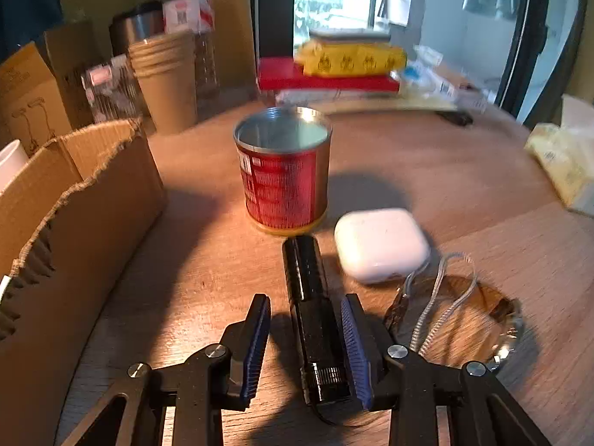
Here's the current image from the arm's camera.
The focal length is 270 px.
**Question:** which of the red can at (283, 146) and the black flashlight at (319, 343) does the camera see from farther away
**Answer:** the red can

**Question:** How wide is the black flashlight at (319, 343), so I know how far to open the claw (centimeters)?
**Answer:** 1.9 centimeters

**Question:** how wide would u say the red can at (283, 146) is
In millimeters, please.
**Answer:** 48 millimeters

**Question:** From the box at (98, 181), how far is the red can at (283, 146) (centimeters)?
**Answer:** 10.0 centimeters

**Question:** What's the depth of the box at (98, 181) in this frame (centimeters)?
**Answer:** 10.5 centimeters

